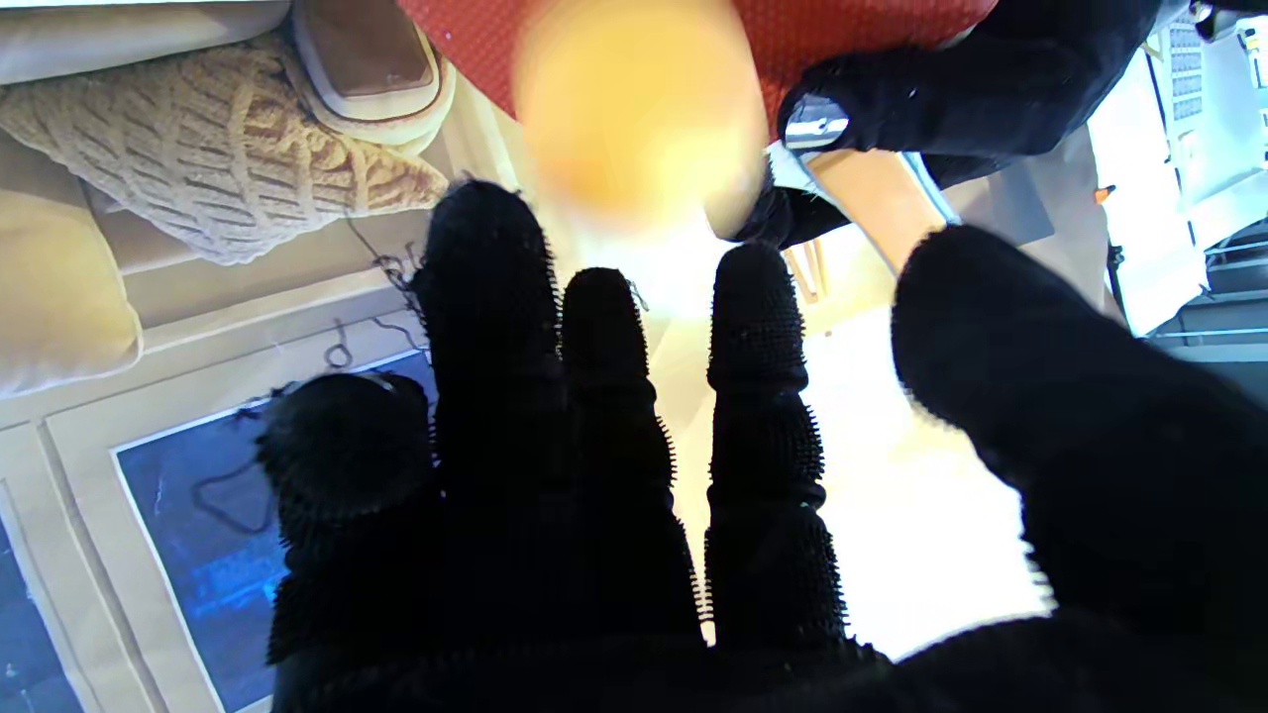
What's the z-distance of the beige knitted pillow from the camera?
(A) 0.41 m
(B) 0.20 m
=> (A) 0.41 m
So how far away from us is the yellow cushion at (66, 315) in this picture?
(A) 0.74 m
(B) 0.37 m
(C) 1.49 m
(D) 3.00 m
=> (B) 0.37 m
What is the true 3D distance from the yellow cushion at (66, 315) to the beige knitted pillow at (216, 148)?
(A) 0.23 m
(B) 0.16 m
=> (B) 0.16 m
